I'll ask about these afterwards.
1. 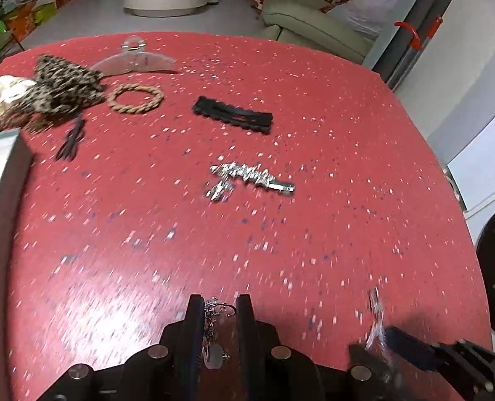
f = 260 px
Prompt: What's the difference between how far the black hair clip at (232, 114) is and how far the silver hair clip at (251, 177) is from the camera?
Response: The black hair clip at (232, 114) sits 0.042 m further back.

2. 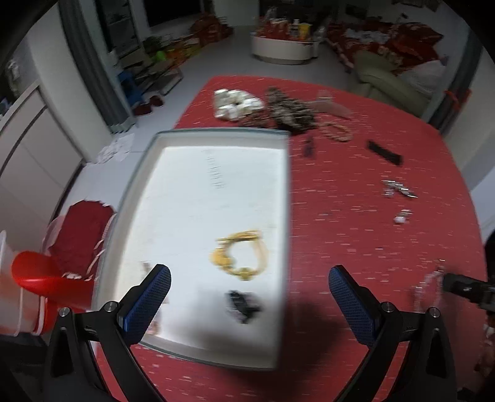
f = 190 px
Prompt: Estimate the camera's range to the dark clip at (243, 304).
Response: The depth is 0.169 m.

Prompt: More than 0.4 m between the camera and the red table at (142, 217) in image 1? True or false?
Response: false

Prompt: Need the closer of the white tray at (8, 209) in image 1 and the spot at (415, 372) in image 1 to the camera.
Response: the white tray at (8, 209) in image 1

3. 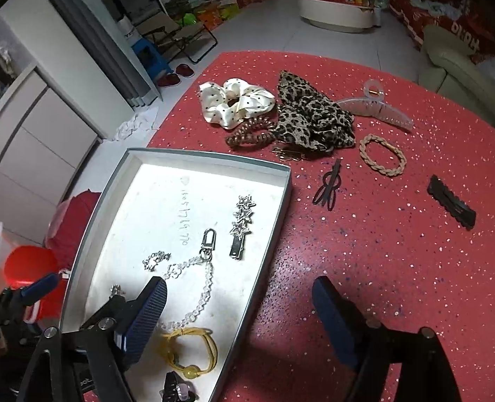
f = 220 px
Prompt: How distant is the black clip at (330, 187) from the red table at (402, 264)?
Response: It comes to 0.105 m.

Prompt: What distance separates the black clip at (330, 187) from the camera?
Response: Estimated at 0.202 m.

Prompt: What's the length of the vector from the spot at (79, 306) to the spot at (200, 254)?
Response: Estimated: 0.191 m.

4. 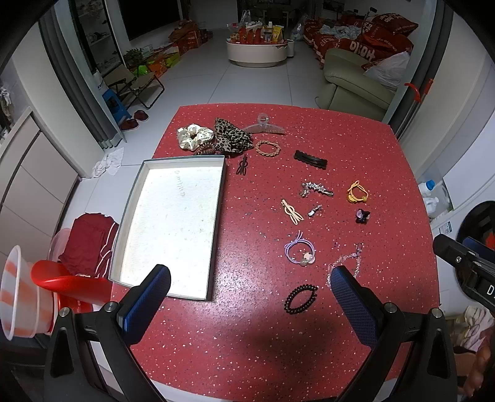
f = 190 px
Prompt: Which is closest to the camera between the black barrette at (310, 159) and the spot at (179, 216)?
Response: The spot at (179, 216) is the nearer one.

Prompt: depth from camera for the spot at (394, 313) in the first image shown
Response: About 0.189 m from the camera.

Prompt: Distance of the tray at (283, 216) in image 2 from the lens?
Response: It's about 0.221 m away.

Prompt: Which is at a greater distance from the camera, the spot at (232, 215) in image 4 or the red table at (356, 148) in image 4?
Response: The red table at (356, 148) in image 4 lies farther out.

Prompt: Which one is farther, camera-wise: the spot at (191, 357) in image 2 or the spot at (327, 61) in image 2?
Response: The spot at (327, 61) in image 2, by depth.

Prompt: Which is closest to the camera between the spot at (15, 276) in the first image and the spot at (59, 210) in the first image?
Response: That's the spot at (15, 276) in the first image.

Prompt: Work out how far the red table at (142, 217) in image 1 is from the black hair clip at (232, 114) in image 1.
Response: approx 0.141 m

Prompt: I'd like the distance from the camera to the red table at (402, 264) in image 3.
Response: 0.157 m, roughly.

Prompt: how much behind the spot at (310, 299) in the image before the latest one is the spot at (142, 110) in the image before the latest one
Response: Estimated 1.163 m.

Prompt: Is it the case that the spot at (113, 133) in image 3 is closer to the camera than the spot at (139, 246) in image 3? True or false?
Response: false

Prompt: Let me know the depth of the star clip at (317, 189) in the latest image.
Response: Maybe 0.385 m.

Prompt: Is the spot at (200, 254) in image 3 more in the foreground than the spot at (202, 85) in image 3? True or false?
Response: true

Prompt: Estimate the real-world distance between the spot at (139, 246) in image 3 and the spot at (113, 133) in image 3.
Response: Around 1.418 m, point to point.

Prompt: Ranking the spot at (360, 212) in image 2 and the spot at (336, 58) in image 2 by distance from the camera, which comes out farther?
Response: The spot at (336, 58) in image 2 is more distant.

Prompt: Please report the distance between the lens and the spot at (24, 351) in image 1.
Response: That's 0.102 m.

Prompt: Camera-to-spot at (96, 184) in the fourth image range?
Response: The camera is 1.137 m from the spot at (96, 184) in the fourth image.

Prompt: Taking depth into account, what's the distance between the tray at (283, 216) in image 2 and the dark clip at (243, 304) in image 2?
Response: My estimate is 0.109 m.

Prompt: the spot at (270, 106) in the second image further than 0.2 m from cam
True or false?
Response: true

